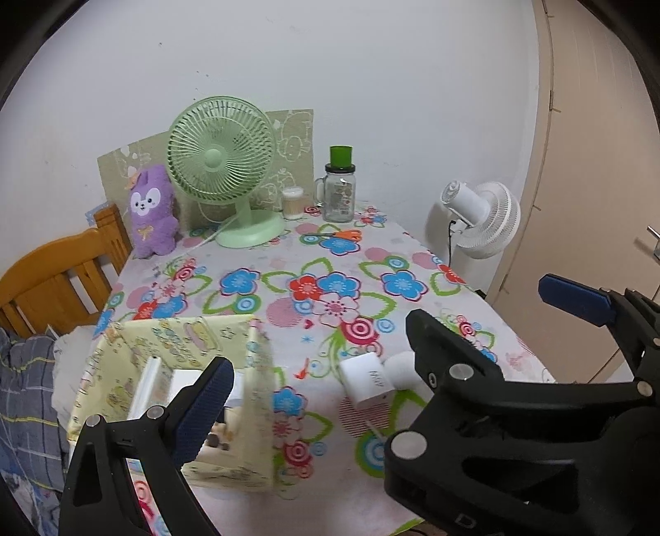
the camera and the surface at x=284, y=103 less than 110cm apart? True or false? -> true
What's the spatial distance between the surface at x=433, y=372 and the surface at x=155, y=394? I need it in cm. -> roughly 28.7cm
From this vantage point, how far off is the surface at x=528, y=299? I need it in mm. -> roughly 1071mm
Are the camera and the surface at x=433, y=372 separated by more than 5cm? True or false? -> true
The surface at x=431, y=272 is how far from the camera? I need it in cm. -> roughly 46.1cm
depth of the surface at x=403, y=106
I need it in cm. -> roughly 59.6cm
